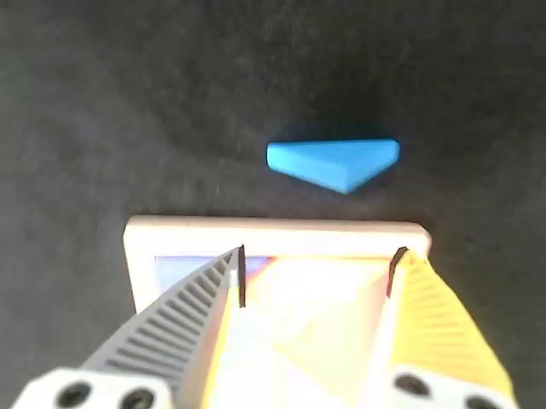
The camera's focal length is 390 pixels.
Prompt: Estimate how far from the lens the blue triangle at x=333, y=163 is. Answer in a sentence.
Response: Measured from the camera, the blue triangle at x=333, y=163 is 13.0cm away.

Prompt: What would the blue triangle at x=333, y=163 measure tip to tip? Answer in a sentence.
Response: A ruler laid along the blue triangle at x=333, y=163 would read about 4.4cm.

